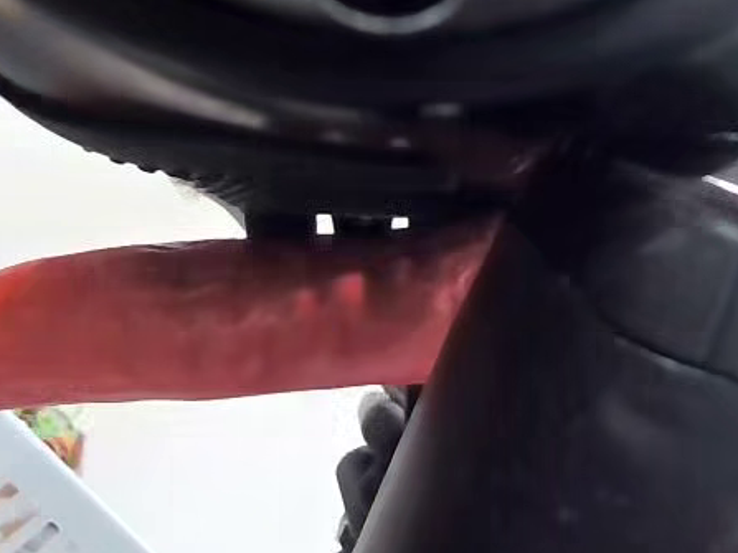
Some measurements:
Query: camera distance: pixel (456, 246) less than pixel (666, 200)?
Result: no
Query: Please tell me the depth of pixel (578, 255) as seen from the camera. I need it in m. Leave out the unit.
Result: 0.048
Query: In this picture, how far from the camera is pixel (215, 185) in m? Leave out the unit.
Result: 0.066
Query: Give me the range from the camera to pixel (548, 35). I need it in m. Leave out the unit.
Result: 0.042
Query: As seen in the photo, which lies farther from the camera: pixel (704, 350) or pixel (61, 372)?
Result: pixel (61, 372)
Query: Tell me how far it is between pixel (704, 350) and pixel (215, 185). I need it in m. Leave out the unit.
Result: 0.058
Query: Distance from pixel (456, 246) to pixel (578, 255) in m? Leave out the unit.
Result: 0.033
